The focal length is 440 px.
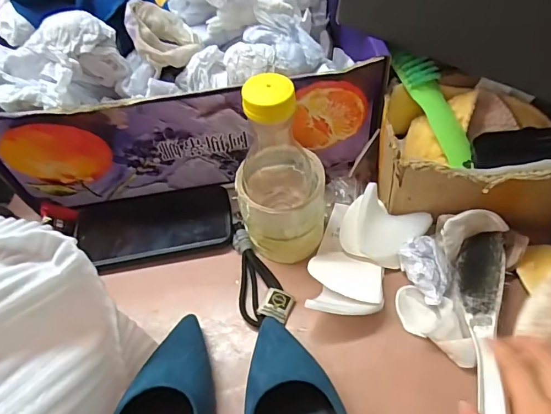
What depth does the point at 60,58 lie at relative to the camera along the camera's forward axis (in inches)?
16.38

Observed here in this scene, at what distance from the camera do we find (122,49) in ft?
1.534

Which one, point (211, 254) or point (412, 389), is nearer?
point (412, 389)

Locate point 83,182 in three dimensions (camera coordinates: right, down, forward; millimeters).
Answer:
(-206, -26, 491)

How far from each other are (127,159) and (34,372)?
0.713 ft

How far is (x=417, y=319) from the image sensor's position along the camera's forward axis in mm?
399

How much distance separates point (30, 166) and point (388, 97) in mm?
365

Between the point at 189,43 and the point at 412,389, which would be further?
the point at 189,43

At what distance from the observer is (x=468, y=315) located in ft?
1.235

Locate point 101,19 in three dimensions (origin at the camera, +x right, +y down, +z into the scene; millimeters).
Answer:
(-170, -184, 443)

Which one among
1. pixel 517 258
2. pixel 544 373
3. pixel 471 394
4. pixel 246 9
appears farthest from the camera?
pixel 246 9

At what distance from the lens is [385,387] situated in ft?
1.199

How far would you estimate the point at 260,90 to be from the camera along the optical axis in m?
0.327

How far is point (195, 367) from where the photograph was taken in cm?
36.8

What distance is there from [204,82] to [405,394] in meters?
0.352

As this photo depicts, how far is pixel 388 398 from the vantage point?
359mm

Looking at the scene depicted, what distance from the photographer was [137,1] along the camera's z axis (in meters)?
0.455

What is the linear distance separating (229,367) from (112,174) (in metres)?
0.239

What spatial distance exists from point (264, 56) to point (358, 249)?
0.208 m

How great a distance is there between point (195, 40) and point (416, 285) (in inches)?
13.58

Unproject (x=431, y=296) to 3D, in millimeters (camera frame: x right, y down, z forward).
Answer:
(149, 86, 406)

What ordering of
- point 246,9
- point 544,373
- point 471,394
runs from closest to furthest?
point 544,373 → point 471,394 → point 246,9

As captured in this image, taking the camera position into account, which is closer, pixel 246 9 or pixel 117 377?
pixel 117 377
